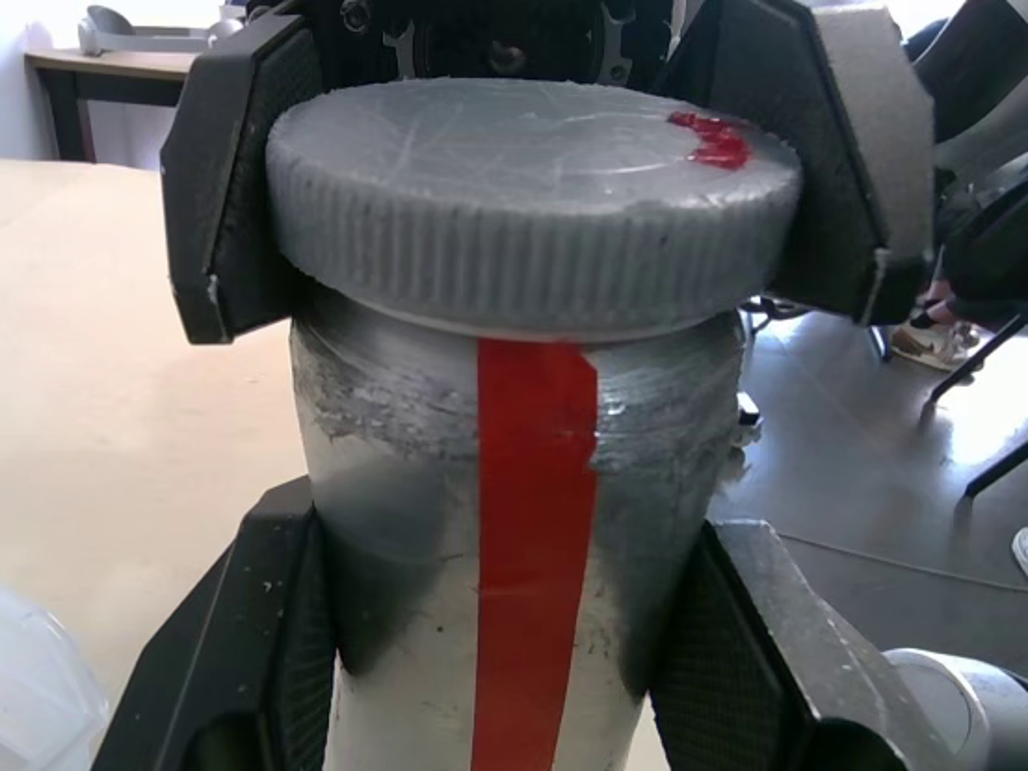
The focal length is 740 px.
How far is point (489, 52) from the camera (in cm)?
10.9
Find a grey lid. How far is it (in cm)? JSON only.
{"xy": [642, 251], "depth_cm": 5.3}
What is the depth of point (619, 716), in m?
0.08
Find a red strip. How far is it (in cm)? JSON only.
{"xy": [538, 389], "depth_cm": 5.8}
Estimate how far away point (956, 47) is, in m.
0.25
